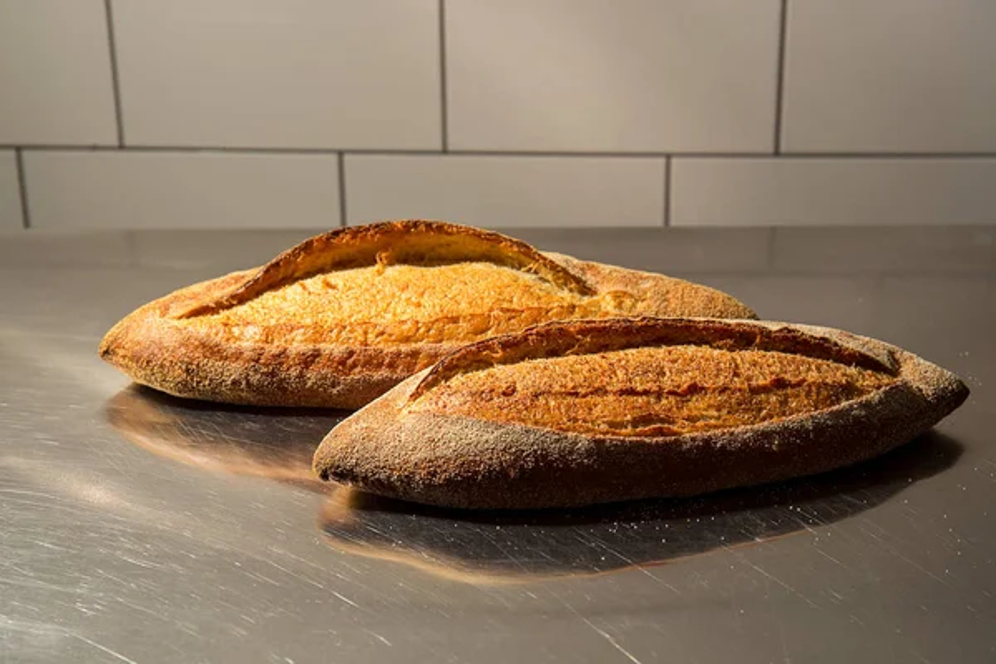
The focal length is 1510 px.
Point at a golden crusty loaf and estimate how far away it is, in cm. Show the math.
Position in the image: (374, 311)
Edge pixels: (100, 351), (742, 306)
Size in the image = √((742 - 100)² + (351 - 306)²) = 644 px
True size ≈ 30.0 cm
Distance = focal length × true size / size in the image = 1510 × 30.0 / 644 = 70.3 cm
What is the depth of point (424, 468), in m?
0.58
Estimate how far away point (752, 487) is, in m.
0.60
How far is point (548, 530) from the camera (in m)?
0.58
